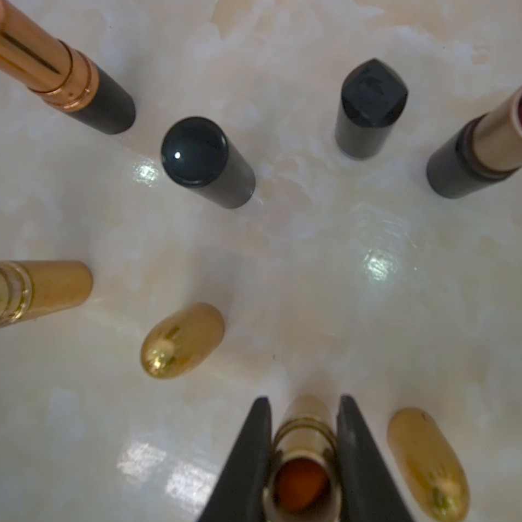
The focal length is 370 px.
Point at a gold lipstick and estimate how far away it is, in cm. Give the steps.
Location: (302, 490)
Opposite edges: (271, 463), (339, 475)
Size in pixels = sqrt((339 - 271)**2 + (475 - 463)**2) = 69 px
Real size ~ 1.4 cm
Depth = focal length * real size / size in pixels = 370 * 1.4 / 69 = 7.5 cm
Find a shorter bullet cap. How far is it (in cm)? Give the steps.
Location: (182, 339)
Opposite edges: (167, 317), (197, 365)
Size in pixels = sqrt((197 - 167)**2 + (365 - 317)**2) = 57 px
Real size ~ 1.8 cm
Depth = focal length * real size / size in pixels = 370 * 1.8 / 57 = 11.7 cm
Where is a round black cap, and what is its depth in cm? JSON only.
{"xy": [207, 163], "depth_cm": 10.5}
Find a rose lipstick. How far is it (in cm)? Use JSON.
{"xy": [499, 140], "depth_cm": 9.7}
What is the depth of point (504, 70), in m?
0.15
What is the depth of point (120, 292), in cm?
14.8
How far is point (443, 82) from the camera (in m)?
0.15
